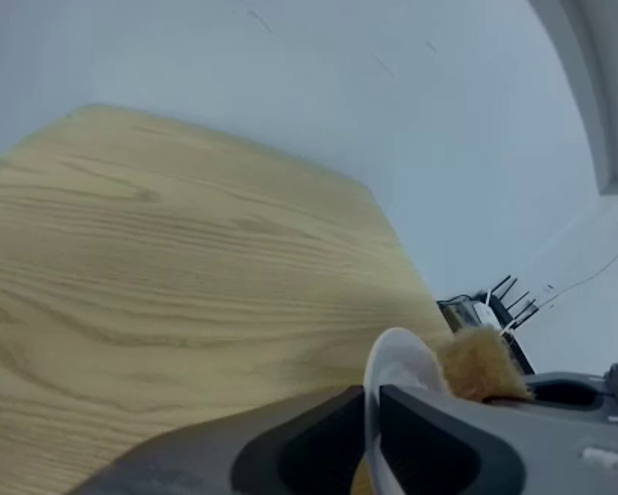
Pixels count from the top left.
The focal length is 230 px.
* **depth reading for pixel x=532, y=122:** 41.6 cm
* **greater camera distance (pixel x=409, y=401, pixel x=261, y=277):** pixel x=261, y=277
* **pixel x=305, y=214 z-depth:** 30.4 cm
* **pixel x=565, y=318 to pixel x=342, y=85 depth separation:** 51.9 cm
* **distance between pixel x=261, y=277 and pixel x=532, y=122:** 78.6 cm
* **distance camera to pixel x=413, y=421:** 6.0 cm
